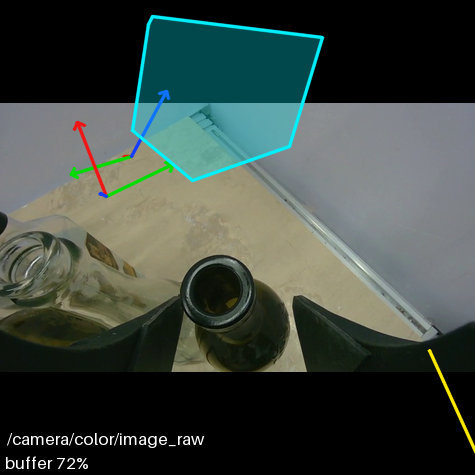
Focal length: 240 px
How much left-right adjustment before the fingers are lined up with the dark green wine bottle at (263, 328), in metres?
0.016 m right.

